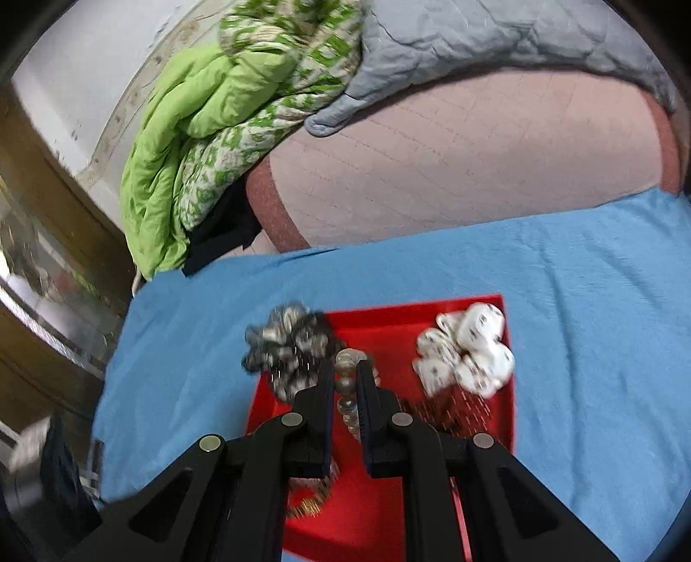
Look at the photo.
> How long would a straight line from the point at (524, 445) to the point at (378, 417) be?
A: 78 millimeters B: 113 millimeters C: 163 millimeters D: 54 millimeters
C
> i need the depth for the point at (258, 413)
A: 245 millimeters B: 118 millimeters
A
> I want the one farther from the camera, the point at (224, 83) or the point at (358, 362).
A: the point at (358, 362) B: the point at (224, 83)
B
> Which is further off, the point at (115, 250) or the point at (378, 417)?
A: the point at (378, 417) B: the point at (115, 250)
B
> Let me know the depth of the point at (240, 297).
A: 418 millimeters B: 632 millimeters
A
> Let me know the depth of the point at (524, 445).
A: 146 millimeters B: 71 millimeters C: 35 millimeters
A
